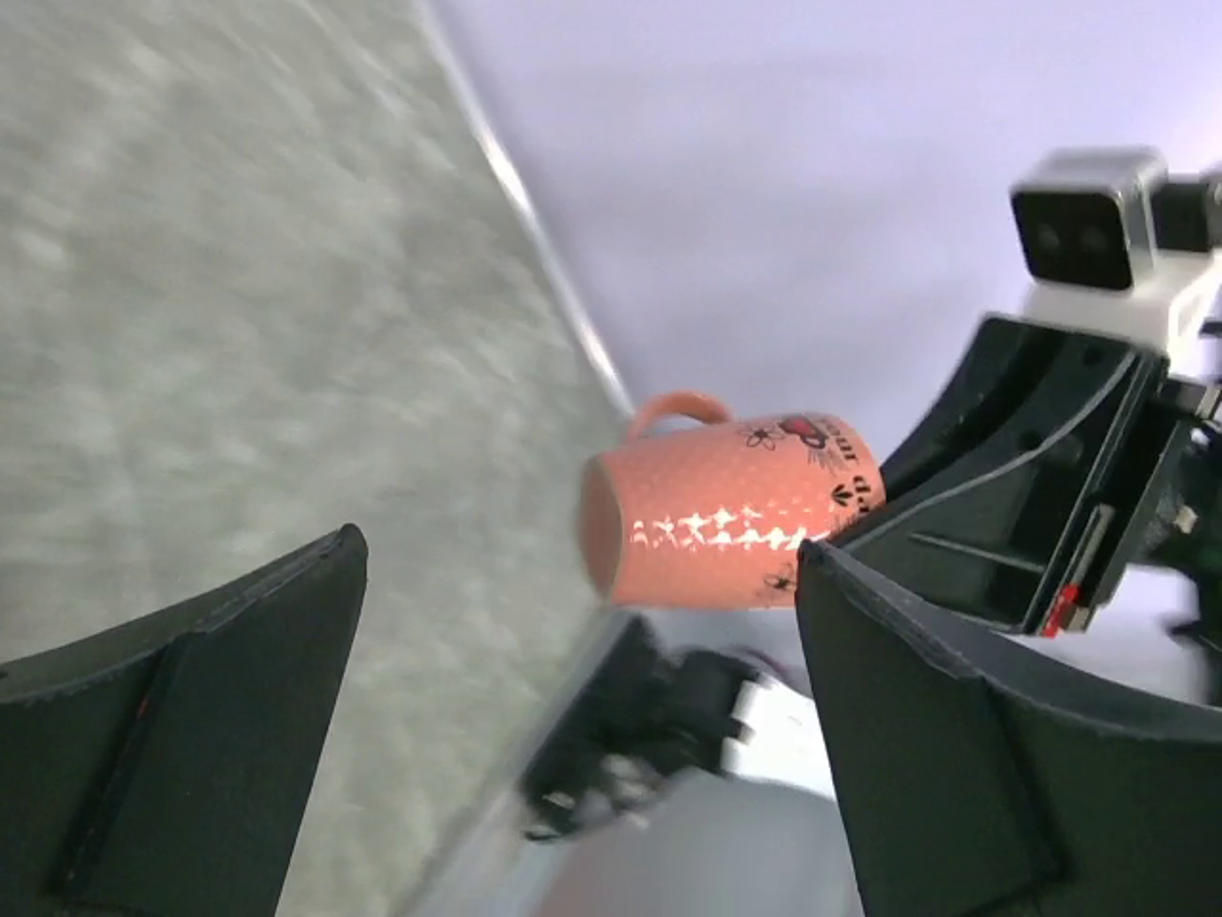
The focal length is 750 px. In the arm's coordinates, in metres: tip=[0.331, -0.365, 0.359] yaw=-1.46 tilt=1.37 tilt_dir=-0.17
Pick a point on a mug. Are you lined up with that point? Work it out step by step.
Mug: pixel (694, 516)
Where the gripper would land if lowered straight down: (12, 644)
Offset right in the picture: about 0.073 m
Offset up in the picture: about 0.026 m
Picture right, in the arm's axes = (cos(yaw), sin(yaw)) = (cos(-1.46), sin(-1.46)) = (0.111, -0.994)
Picture up, in the arm's axes = (-sin(yaw), cos(yaw)) = (0.994, 0.111)
Move = offset right * picture right + offset up * picture up = 0.073 * (0.111, -0.994) + 0.026 * (0.994, 0.111) = (0.034, -0.070) m
New position = tip + move = (0.331, -0.365) + (0.034, -0.070) = (0.365, -0.435) m
Distance to move = sqrt(0.034^2 + (-0.070)^2) = 0.078 m
Lined up (within 0.02 m)? 0.078 >= 0.02, so no
